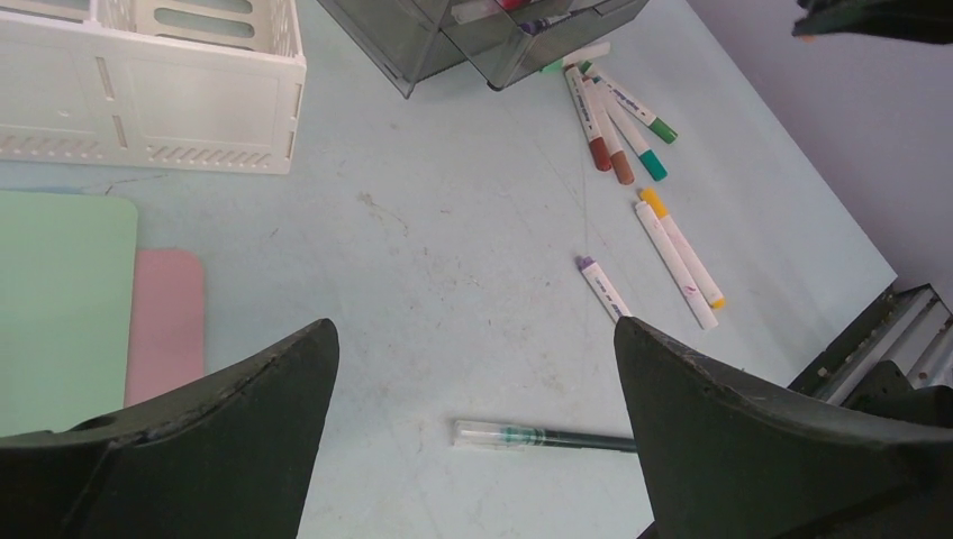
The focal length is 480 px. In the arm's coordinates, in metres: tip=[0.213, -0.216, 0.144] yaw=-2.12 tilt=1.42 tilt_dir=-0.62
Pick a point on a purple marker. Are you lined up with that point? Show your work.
Purple marker: at (587, 264)
Going straight down, the gripper lands at: (369, 421)
Error right in the picture ≈ 0.151 m
Error up in the picture ≈ 0.129 m
Picture right, in the arm's axes = (cos(yaw), sin(yaw)) = (cos(-2.12), sin(-2.12)) = (-0.522, -0.853)
Picture up, in the arm's axes = (-sin(yaw), cos(yaw)) = (0.853, -0.522)
Move = error right × picture right + error up × picture up = 0.151 × (-0.522, -0.853) + 0.129 × (0.853, -0.522) = (0.031, -0.196) m
New position = tip + move = (0.213, -0.216) + (0.031, -0.196) = (0.244, -0.412) m
Distance to move = √(0.031² + (-0.196)²) = 0.198 m
Lined up (within 0.02 m)? 0.198 ≥ 0.02, so no
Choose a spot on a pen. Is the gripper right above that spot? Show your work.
Pen: at (474, 435)
Going straight down, the gripper lands at: (369, 421)
Error right in the picture ≈ 0.060 m
Error up in the picture ≈ -0.003 m
Picture right, in the arm's axes = (cos(yaw), sin(yaw)) = (cos(-2.12), sin(-2.12)) = (-0.522, -0.853)
Picture up, in the arm's axes = (-sin(yaw), cos(yaw)) = (0.853, -0.522)
Move = error right × picture right + error up × picture up = 0.060 × (-0.522, -0.853) + (-0.003) × (0.853, -0.522) = (-0.034, -0.050) m
New position = tip + move = (0.213, -0.216) + (-0.034, -0.050) = (0.179, -0.266) m
Distance to move = √((-0.034)² + (-0.050)²) = 0.060 m
Lined up (within 0.02 m)? 0.060 ≥ 0.02, so no
